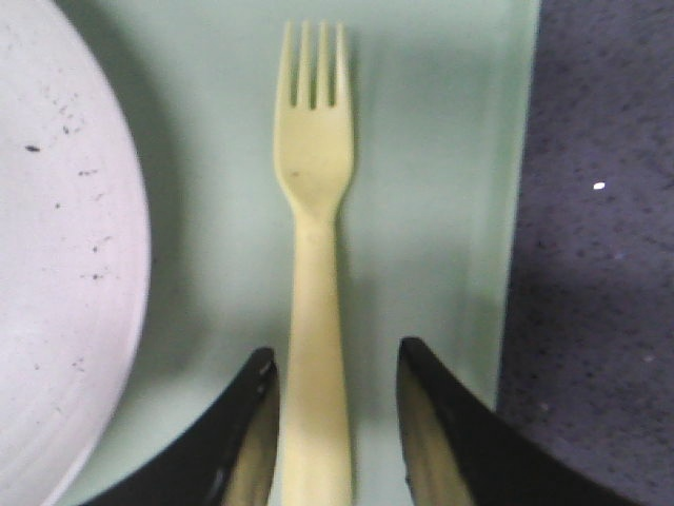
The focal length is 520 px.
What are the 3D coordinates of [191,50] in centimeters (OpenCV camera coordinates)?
(-4.5, -6.0, 16.4)

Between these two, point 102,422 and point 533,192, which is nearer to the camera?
point 102,422

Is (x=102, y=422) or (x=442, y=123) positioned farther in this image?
(x=442, y=123)

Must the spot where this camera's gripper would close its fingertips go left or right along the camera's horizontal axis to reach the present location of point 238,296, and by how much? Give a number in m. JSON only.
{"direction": "left", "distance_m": 0.033}

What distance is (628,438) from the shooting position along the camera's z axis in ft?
0.568

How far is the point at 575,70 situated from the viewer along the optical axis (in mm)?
175

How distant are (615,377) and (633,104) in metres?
0.091

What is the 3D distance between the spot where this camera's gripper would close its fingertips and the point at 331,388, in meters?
0.046

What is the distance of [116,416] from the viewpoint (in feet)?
0.528

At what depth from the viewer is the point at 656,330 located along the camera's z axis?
175 millimetres

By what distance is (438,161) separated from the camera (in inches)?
6.63

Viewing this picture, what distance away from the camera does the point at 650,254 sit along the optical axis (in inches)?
6.89

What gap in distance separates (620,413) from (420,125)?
0.379ft

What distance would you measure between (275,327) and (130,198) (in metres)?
0.058

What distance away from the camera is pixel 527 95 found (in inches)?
6.36

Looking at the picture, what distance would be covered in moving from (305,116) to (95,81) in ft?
0.196

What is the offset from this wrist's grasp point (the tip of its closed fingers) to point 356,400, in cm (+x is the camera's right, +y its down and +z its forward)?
(0.4, 1.9, 4.9)

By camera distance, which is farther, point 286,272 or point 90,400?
point 286,272

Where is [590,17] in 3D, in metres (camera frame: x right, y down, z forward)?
(0.086, -0.075, 0.176)

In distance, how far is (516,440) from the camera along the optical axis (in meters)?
0.075

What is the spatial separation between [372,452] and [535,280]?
3.03 inches

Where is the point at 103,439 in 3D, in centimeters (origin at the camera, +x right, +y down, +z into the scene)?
(-7.1, 6.1, 16.0)

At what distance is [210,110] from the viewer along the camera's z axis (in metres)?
0.164

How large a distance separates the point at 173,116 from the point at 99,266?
0.167 ft

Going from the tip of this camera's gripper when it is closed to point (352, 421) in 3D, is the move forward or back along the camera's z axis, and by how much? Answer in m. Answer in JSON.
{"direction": "forward", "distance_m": 0.049}
